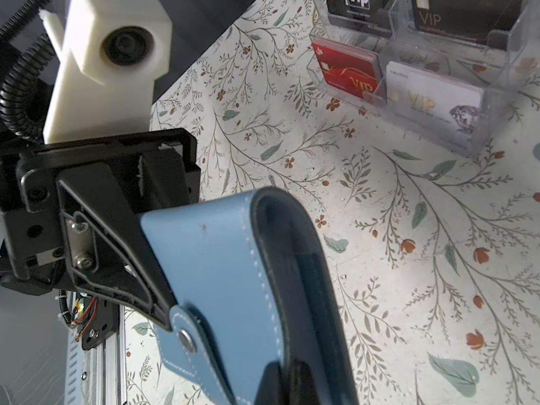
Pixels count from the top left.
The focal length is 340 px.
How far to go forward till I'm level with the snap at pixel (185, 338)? 3.2 cm
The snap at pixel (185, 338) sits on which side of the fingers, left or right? Left
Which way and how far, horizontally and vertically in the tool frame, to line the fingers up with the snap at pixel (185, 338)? Left: 3.9 cm, down: 2.0 cm
